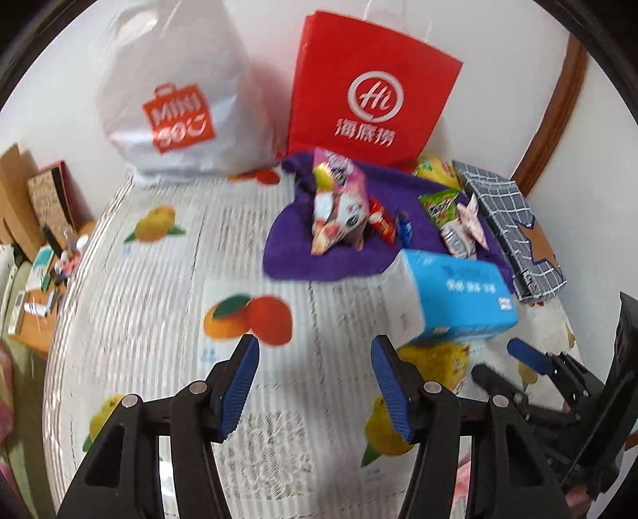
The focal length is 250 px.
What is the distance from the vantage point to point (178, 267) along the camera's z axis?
9.20 inches

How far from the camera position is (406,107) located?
290 mm

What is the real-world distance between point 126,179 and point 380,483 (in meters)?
0.53

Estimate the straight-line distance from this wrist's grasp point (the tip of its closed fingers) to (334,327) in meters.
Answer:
0.10

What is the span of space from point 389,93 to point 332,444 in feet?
1.41

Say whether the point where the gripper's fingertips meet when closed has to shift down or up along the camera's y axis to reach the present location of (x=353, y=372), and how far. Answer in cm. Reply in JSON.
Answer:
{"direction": "down", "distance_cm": 5.1}

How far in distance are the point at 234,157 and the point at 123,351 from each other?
28.5cm

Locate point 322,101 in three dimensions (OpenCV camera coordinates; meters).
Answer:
(0.011, -0.253, 0.286)

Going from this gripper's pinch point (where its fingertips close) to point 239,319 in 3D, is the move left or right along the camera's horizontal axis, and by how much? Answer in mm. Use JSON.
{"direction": "left", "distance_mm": 69}

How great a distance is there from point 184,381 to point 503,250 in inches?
19.80

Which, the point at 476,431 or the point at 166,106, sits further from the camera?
the point at 166,106

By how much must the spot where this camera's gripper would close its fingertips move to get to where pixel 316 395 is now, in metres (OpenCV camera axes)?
(0.002, 0.064, 0.059)

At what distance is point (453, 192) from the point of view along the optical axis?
328mm

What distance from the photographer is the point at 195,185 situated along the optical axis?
31.6 centimetres

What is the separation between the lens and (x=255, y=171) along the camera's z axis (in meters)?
0.36

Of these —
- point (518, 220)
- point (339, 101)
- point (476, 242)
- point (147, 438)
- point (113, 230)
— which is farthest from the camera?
point (518, 220)

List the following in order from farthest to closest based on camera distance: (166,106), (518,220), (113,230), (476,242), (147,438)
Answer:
(518,220)
(476,242)
(113,230)
(166,106)
(147,438)

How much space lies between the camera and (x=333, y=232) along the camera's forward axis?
0.22 m

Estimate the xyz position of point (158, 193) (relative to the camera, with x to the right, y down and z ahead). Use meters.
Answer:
(-0.232, -0.124, 0.295)

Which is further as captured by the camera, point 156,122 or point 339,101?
point 339,101

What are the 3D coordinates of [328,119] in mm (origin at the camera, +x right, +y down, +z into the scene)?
(21, -236, 312)

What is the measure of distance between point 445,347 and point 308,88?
0.35 m

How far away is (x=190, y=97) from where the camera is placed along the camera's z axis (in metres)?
0.21

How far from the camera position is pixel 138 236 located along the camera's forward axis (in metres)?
0.24

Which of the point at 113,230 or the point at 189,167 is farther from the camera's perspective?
the point at 189,167

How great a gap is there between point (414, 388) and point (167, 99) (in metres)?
0.36

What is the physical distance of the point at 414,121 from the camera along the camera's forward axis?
0.31 metres
